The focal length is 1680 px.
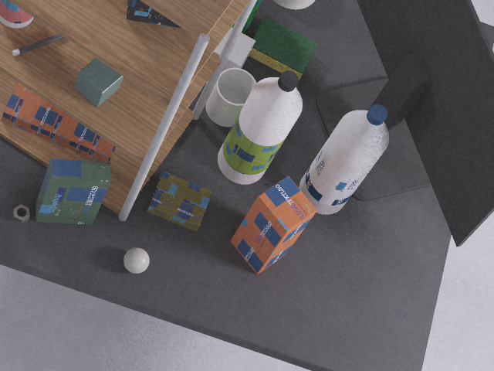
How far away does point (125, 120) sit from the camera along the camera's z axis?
105.10 inches

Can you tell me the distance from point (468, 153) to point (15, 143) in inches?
29.88

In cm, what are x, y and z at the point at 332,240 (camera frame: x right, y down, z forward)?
(14.8, 9.6, 291.7)

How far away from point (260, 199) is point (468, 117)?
1.166ft

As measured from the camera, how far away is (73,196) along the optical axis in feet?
8.887

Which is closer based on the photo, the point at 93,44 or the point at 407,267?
the point at 93,44

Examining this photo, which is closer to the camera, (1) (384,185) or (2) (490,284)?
(1) (384,185)

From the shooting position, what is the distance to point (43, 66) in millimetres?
2673

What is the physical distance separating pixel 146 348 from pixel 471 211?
36.22 inches

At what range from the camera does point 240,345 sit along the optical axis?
2.819 metres

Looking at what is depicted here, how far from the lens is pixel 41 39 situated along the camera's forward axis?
2.692m

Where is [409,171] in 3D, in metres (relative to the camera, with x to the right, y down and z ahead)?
(0.290, -0.024, 3.000)

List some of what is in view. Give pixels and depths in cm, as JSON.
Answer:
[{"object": "pen", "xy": [37, 45], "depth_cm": 267.6}, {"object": "monitor", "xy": [434, 105], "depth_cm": 277.4}]

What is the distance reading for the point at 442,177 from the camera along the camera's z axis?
2800 millimetres

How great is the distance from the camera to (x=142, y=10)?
2.481 metres

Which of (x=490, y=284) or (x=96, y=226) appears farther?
(x=490, y=284)

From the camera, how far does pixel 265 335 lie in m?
2.813

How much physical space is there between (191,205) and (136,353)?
2.072 feet
